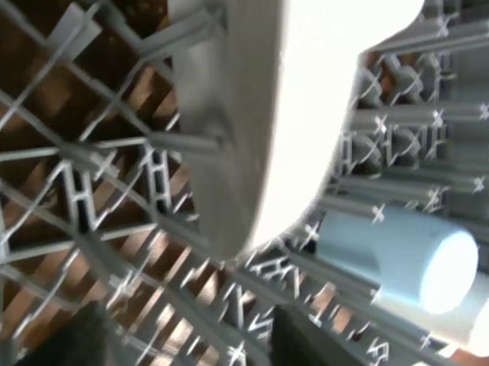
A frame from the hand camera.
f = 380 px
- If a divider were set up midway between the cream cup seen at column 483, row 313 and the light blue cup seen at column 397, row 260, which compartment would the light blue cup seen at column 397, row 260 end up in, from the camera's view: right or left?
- Left
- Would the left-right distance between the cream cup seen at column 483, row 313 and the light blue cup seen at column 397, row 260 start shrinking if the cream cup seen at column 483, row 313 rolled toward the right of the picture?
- No
